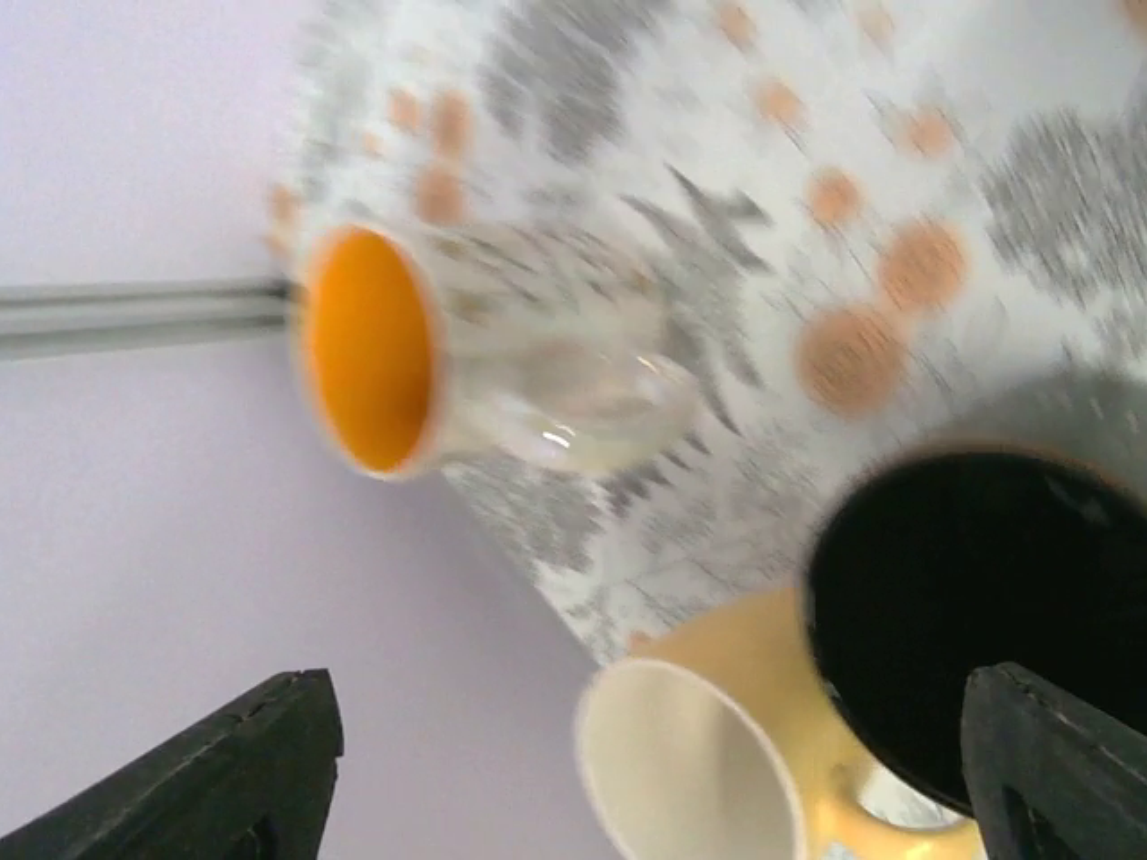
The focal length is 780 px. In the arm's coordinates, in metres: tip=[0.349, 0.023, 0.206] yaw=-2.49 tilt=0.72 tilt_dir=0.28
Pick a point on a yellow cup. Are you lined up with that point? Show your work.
Yellow cup: at (724, 760)
Spot straight below the gripper: (1039, 439)
Gap right in the image ≈ -0.076 m
Gap up in the image ≈ -0.112 m
Image right, in the arm's axes = (cos(yaw), sin(yaw)) = (cos(-2.49), sin(-2.49)) = (-0.795, -0.606)
Image up, in the arm's axes = (-sin(yaw), cos(yaw)) = (0.606, -0.795)
Move = gap right × image right + gap up × image up = -0.076 × (-0.795, -0.606) + (-0.112) × (0.606, -0.795) = (-0.007, 0.135) m
New position = tip + move = (0.349, 0.023) + (-0.007, 0.135) = (0.342, 0.158) m
Distance to move = √((-0.007)² + 0.135²) = 0.135 m
Lined up (within 0.02 m)? 0.135 ≥ 0.02, so no
